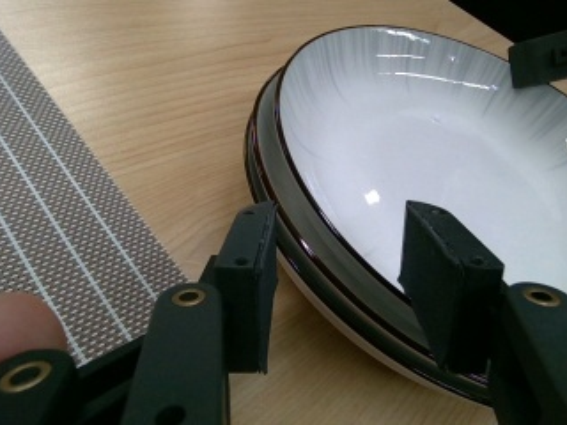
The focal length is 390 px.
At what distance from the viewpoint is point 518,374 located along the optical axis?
6.1 cm

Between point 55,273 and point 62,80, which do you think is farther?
point 62,80

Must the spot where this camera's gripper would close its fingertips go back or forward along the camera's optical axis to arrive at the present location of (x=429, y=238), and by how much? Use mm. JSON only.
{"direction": "back", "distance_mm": 34}

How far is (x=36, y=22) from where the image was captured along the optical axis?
0.207 meters

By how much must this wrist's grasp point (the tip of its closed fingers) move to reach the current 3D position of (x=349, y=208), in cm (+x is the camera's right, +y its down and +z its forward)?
(1.1, -0.9, 4.4)

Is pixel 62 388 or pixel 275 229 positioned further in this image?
pixel 275 229

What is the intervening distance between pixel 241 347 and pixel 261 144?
0.221ft

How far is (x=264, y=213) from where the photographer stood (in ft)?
0.303

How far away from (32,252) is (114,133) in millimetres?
65

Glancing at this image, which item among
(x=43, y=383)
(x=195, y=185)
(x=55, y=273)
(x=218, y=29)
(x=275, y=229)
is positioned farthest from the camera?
(x=218, y=29)

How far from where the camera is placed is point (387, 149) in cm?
18.8

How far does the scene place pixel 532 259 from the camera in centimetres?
17.0

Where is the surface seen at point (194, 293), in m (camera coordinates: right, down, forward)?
(-0.016, 0.015, 0.071)

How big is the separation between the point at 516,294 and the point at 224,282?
0.052 metres

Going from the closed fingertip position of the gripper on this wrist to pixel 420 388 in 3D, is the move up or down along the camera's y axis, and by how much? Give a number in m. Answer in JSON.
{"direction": "down", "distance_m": 0.055}

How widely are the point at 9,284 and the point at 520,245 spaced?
201 mm

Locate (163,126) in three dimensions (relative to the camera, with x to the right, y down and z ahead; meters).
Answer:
(-0.056, -0.040, 0.183)

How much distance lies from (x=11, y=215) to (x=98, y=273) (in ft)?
0.121

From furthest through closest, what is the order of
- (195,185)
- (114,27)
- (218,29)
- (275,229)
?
1. (218,29)
2. (114,27)
3. (195,185)
4. (275,229)

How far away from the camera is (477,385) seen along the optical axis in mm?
84

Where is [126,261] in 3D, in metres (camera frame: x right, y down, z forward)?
(-0.053, 0.017, 0.134)

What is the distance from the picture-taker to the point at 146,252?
138mm

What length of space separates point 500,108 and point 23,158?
231 mm

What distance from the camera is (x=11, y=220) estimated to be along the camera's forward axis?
13.3 centimetres

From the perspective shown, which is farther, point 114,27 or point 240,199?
point 114,27

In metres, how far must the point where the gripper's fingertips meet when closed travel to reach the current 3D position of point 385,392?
0.060

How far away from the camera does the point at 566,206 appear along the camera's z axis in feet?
0.626
